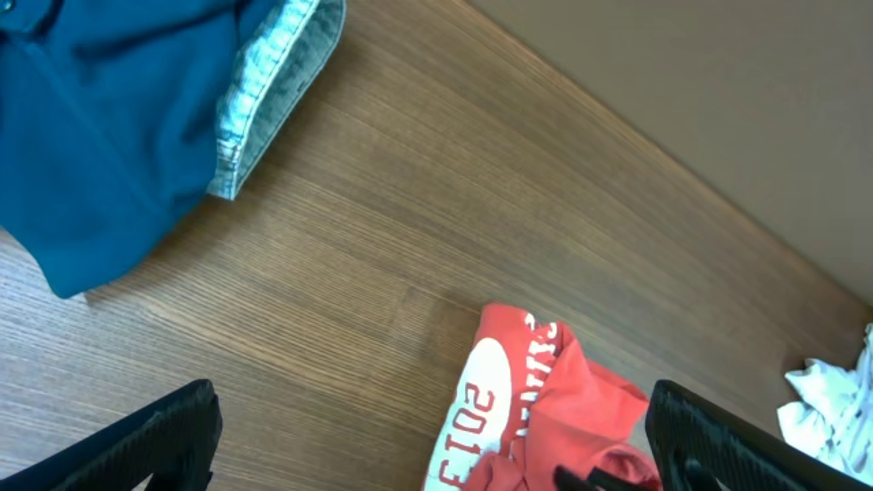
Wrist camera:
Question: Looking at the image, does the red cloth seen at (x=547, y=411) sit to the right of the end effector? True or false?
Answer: true

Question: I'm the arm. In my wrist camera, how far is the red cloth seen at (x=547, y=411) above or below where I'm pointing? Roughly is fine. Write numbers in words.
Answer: down: seventeen centimetres

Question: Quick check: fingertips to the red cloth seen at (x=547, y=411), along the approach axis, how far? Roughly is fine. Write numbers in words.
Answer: sixteen centimetres

